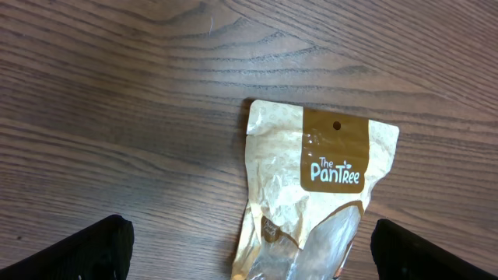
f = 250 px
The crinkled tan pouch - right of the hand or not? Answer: Yep.
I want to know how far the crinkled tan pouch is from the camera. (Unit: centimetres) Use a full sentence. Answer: Along the camera's viewing axis, the crinkled tan pouch is 20.1 centimetres out.
